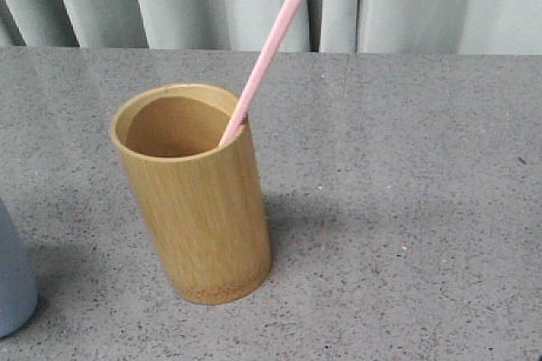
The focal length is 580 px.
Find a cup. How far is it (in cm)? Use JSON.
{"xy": [196, 189], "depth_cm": 32.8}
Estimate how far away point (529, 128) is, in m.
0.549
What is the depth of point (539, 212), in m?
0.471
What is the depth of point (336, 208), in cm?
47.7
